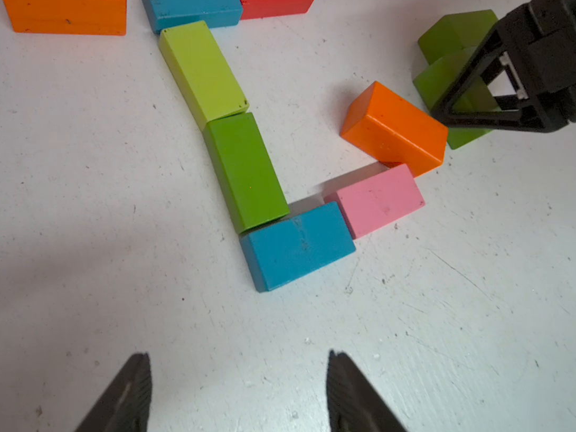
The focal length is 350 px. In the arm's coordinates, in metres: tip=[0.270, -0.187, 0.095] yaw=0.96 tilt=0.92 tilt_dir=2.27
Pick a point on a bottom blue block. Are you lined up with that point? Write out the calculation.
Bottom blue block: at (299, 245)
Going straight down, the gripper lands at: (179, 357)
Offset right in the image ≈ 0.058 m
Offset up in the image ≈ 0.050 m
Image right, in the arm's axes = (cos(yaw), sin(yaw)) = (cos(0.96), sin(0.96)) = (0.574, 0.819)
Image up, in the arm's axes = (-sin(yaw), cos(yaw)) = (-0.819, 0.574)
Move = offset right · image right + offset up · image up = 0.058 · (0.574, 0.819) + 0.050 · (-0.819, 0.574) = (-0.008, 0.076) m
New position = tip + move = (0.270, -0.187) + (-0.008, 0.076) = (0.262, -0.111) m
Distance to move = √((-0.008)² + 0.076²) = 0.076 m
Lined up (within 0.02 m)? 0.076 ≥ 0.02, so no
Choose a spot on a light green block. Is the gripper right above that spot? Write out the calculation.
Light green block: at (201, 74)
Going straight down, the gripper lands at: (179, 357)
Offset right in the image ≈ 0.000 m
Offset up in the image ≈ 0.141 m
Image right, in the arm's axes = (cos(yaw), sin(yaw)) = (cos(0.96), sin(0.96)) = (0.574, 0.819)
Image up, in the arm's axes = (-sin(yaw), cos(yaw)) = (-0.819, 0.574)
Move = offset right · image right + offset up · image up = 0.000 · (0.574, 0.819) + 0.141 · (-0.819, 0.574) = (-0.115, 0.081) m
New position = tip + move = (0.270, -0.187) + (-0.115, 0.081) = (0.155, -0.106) m
Distance to move = √((-0.115)² + 0.081²) = 0.141 m
Lined up (within 0.02 m)? 0.141 ≥ 0.02, so no
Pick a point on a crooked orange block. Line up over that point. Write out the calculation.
Crooked orange block: at (394, 127)
Going straight down, the gripper lands at: (179, 357)
Offset right in the image ≈ 0.120 m
Offset up in the image ≈ 0.120 m
Image right, in the arm's axes = (cos(yaw), sin(yaw)) = (cos(0.96), sin(0.96)) = (0.574, 0.819)
Image up, in the arm's axes = (-sin(yaw), cos(yaw)) = (-0.819, 0.574)
Move = offset right · image right + offset up · image up = 0.120 · (0.574, 0.819) + 0.120 · (-0.819, 0.574) = (-0.029, 0.167) m
New position = tip + move = (0.270, -0.187) + (-0.029, 0.167) = (0.241, -0.020) m
Distance to move = √((-0.029)² + 0.167²) = 0.169 m
Lined up before the move (within 0.02 m)? 0.169 ≥ 0.02, so no
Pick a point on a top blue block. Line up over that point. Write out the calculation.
Top blue block: at (190, 0)
Going straight down, the gripper lands at: (179, 357)
Offset right in the image ≈ -0.009 m, ignoring height (the point only appears right of the landing spot because of the viewpoint)
Offset up in the image ≈ 0.189 m
Image right, in the arm's axes = (cos(yaw), sin(yaw)) = (cos(0.96), sin(0.96)) = (0.574, 0.819)
Image up, in the arm's axes = (-sin(yaw), cos(yaw)) = (-0.819, 0.574)
Move = offset right · image right + offset up · image up = -0.009 · (0.574, 0.819) + 0.189 · (-0.819, 0.574) = (-0.160, 0.101) m
New position = tip + move = (0.270, -0.187) + (-0.160, 0.101) = (0.110, -0.086) m
Distance to move = √((-0.160)² + 0.101²) = 0.189 m
Lined up before the move (within 0.02 m)? 0.189 ≥ 0.02, so no
